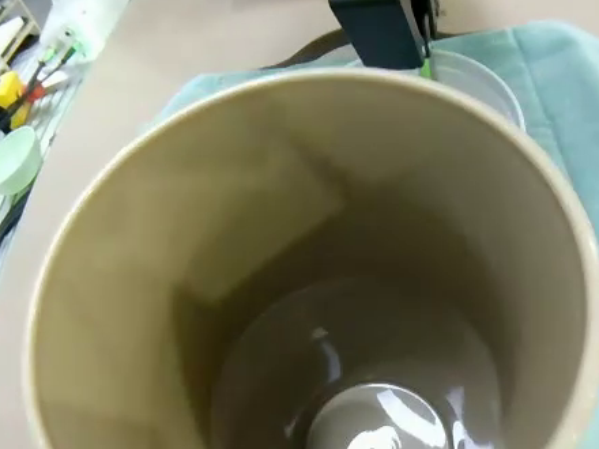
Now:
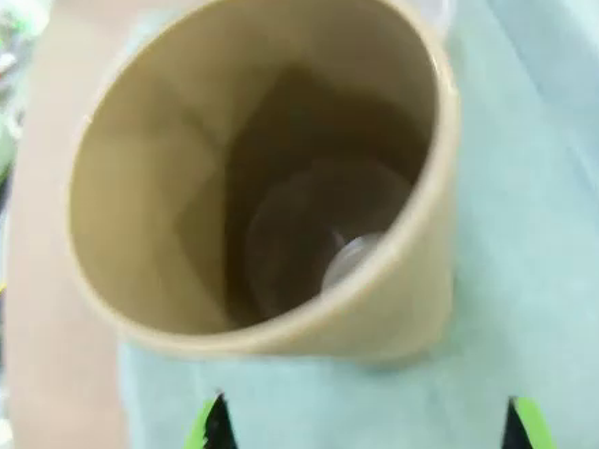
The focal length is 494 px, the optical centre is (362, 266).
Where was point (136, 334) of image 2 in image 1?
moved
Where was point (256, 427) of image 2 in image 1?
out of view
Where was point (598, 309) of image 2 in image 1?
out of view
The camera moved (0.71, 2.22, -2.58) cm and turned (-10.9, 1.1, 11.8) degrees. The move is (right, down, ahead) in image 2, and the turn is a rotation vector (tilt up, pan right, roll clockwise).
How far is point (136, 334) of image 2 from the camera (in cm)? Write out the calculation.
In image 1: it moved, so can't triangulate
Depth by eye ~ 8.2 cm
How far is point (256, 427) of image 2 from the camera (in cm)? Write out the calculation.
In image 1: out of view, so can't triangulate
Depth by eye ~ 23.1 cm
